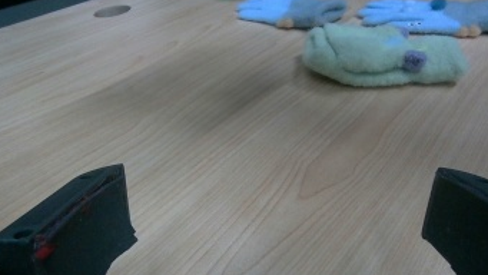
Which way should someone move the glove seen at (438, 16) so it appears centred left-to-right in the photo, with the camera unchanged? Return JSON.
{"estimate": "left"}
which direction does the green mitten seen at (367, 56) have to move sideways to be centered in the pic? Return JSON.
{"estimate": "left"}
